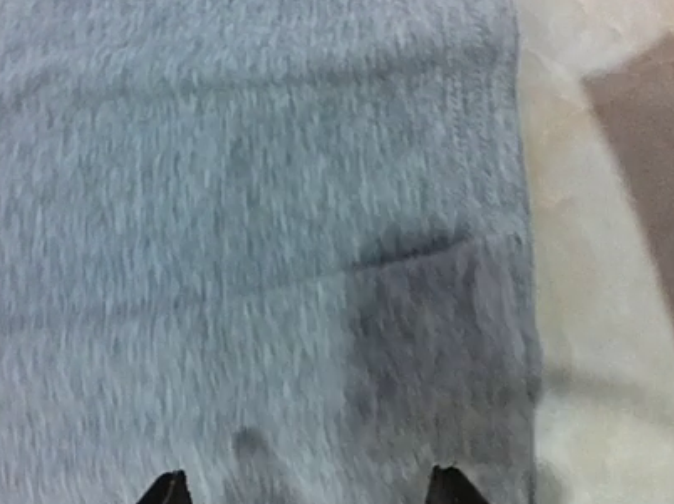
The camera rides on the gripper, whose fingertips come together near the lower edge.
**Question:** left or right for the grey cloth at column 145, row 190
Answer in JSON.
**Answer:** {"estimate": "left"}

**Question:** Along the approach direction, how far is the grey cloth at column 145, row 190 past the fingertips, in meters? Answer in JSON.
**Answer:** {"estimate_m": 0.077}

